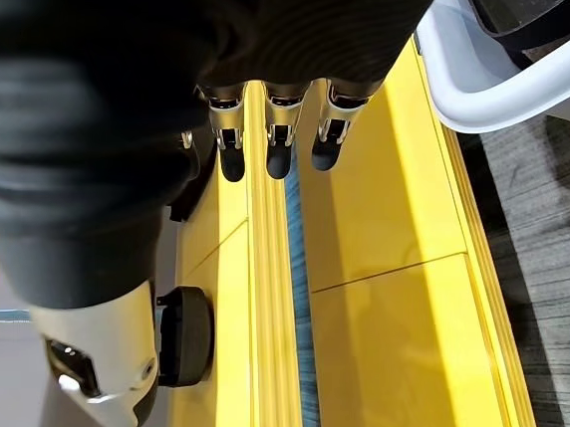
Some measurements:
The camera's distance to point (500,214) is greater than its distance to point (558,308) by 9.8 centimeters.
The z-distance from the camera to point (499,348) is 43.1 centimeters.
The camera is separated from point (232,162) by 16.5 centimeters.
Taking depth into account, point (558,308) and point (500,214) are 18.7 centimeters apart.
